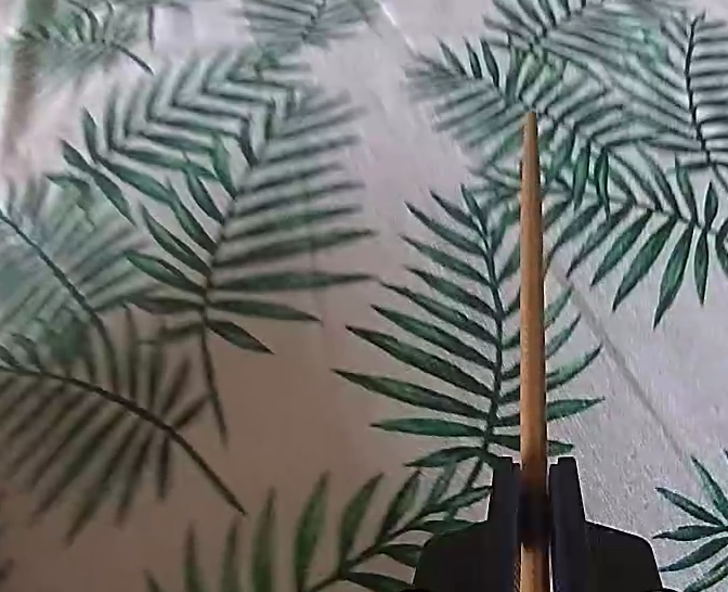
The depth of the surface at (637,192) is 0.24 m.
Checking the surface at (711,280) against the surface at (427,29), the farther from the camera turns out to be the surface at (427,29).
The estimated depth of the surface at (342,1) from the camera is 0.32 m.
